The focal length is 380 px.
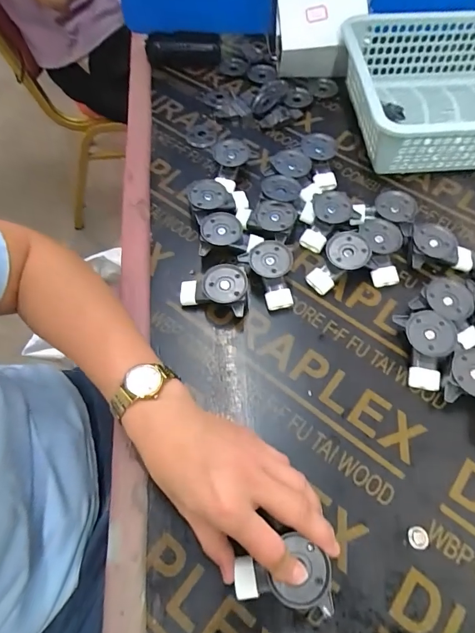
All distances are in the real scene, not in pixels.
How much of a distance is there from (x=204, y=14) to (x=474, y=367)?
30.10 inches

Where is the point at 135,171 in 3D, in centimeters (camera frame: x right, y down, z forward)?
(-12.5, -17.8, 47.2)

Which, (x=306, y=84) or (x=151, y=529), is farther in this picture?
(x=306, y=84)

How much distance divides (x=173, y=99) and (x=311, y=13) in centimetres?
21.6

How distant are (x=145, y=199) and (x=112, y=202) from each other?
3.094ft

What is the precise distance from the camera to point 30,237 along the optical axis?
34.7 cm

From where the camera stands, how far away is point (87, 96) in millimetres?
985

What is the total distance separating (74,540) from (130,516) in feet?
0.463

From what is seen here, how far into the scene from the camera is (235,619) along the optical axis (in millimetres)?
272

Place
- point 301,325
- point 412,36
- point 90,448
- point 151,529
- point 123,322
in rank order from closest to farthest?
point 151,529
point 123,322
point 301,325
point 90,448
point 412,36

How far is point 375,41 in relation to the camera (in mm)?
510

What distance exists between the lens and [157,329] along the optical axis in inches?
14.91

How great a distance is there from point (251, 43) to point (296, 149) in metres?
0.259

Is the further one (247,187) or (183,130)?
(183,130)

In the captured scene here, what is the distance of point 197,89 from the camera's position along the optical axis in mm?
553

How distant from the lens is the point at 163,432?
272 mm

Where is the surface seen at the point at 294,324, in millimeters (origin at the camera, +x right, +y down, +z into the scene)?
(57, 7, 382)

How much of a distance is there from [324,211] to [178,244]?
0.536 ft

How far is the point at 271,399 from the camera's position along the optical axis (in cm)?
34.4

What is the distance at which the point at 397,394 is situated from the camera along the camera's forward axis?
0.348 m

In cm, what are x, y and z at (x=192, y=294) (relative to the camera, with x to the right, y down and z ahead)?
(-4.4, -2.2, 38.1)

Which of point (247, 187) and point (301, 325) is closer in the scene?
point (301, 325)

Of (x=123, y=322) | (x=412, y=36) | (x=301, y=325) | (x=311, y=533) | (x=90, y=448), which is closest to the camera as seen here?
(x=311, y=533)
